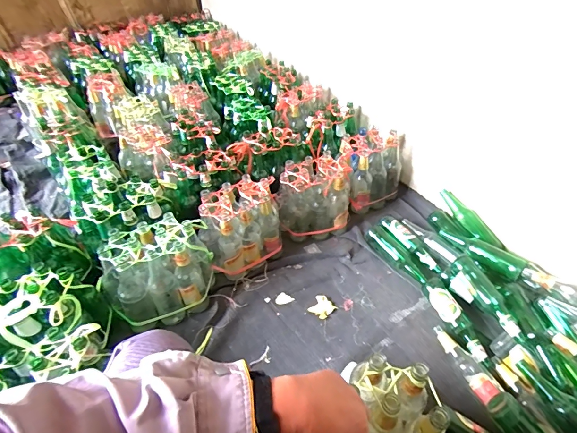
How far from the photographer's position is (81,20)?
1.959 m

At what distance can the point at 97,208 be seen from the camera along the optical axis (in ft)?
3.464

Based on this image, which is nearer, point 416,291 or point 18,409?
point 18,409

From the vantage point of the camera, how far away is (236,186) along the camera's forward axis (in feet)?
3.692

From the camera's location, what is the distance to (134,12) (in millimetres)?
2188

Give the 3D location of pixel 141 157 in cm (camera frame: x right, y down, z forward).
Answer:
(-54.0, -22.2, 131.9)

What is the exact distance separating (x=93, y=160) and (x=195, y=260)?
21.11 inches

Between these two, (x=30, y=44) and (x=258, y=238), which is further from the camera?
(x=30, y=44)

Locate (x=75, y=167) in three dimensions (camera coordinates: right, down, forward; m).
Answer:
(-0.699, -0.164, 1.190)

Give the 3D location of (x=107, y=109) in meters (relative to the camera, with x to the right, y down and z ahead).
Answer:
(-0.805, -0.485, 1.592)

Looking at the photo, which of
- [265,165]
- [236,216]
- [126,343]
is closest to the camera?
[126,343]

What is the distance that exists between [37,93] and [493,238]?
1843 mm

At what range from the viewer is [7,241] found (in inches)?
37.81

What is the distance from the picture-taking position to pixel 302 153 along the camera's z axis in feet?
4.569

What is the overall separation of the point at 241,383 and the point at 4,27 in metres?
2.320

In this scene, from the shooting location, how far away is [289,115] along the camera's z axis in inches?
60.17

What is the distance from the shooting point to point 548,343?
2.651 feet

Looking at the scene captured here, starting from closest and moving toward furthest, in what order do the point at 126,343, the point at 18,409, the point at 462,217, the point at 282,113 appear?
1. the point at 18,409
2. the point at 126,343
3. the point at 462,217
4. the point at 282,113

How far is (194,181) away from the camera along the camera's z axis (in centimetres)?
123.4

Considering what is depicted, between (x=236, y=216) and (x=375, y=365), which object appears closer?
(x=375, y=365)

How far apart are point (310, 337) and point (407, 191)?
2.408 feet

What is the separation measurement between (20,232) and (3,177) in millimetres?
710

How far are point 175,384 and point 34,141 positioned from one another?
65.15 inches
